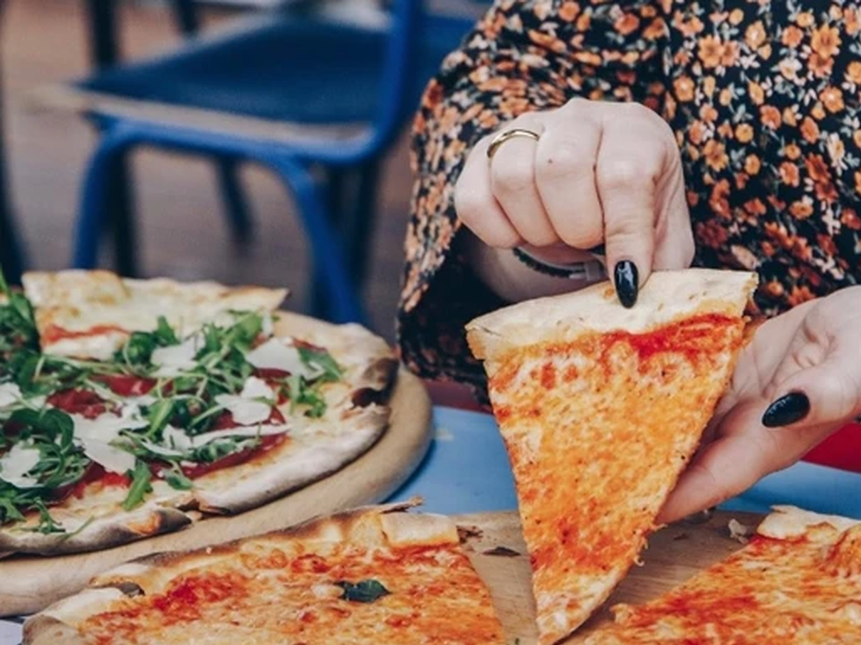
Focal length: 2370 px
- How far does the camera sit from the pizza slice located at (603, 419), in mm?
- I'd estimate 920 millimeters.
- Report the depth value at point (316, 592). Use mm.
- I'd say 875 millimeters.
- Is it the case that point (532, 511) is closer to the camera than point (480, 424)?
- yes
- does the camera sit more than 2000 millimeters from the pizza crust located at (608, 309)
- no
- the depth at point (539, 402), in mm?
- Close to 931 millimeters.
